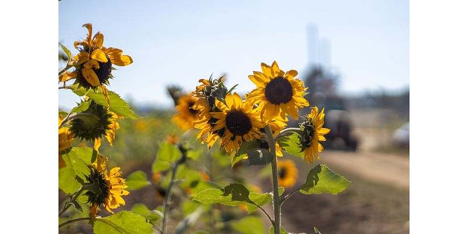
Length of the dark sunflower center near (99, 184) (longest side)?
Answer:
roughly 0.07 m
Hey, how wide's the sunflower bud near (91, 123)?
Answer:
roughly 0.08 m
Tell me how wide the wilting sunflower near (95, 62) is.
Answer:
roughly 0.11 m
